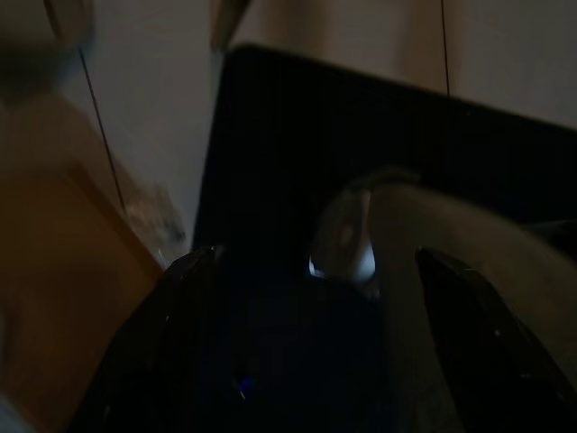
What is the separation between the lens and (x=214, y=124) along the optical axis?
2.061ft

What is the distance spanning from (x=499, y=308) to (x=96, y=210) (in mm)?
542

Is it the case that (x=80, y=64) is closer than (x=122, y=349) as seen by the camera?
No

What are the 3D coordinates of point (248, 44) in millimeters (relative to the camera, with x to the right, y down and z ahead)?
(-73, -286, 623)

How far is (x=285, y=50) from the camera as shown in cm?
63.3

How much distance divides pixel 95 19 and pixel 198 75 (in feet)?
0.551

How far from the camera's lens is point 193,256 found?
9.8 cm

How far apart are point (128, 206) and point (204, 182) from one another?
129 mm

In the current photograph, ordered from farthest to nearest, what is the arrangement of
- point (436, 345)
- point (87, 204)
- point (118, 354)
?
point (87, 204)
point (436, 345)
point (118, 354)

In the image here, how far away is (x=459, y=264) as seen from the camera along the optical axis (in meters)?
0.095

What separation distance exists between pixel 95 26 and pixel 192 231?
350 mm

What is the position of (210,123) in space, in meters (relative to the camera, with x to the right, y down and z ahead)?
(-0.138, -0.157, 0.632)

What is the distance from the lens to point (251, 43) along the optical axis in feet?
2.047

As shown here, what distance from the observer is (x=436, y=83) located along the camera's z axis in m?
0.687

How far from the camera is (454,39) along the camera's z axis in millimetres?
685

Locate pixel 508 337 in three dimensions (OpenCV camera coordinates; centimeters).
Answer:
(4.2, 2.4, 7.2)

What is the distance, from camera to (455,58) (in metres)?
0.688

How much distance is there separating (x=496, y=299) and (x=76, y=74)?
673 millimetres

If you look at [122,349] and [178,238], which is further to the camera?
[178,238]

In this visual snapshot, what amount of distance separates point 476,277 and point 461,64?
0.722 m

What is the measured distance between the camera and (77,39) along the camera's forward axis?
0.559m

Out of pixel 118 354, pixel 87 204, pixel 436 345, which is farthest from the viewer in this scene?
pixel 87 204

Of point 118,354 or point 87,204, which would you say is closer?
point 118,354
